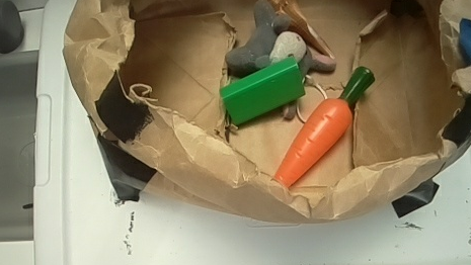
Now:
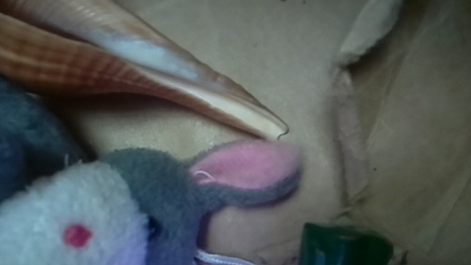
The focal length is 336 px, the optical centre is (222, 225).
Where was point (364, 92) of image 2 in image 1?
[358, 53]
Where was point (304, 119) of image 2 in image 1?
[341, 55]
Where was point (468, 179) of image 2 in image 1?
[381, 81]
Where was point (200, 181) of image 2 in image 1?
[314, 57]
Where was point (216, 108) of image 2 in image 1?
[321, 43]
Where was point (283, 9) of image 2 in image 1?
[343, 28]
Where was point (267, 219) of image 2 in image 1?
[325, 76]
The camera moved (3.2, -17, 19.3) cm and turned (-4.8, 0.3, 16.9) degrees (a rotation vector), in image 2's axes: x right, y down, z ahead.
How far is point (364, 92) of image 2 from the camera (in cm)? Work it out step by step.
Same point in image 1: (358, 53)
Lens distortion: too large to triangulate
Depth ≈ 7.5 cm
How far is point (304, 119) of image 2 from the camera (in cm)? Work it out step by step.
Same point in image 1: (341, 55)
Lens distortion: too large to triangulate
Depth ≈ 7.7 cm
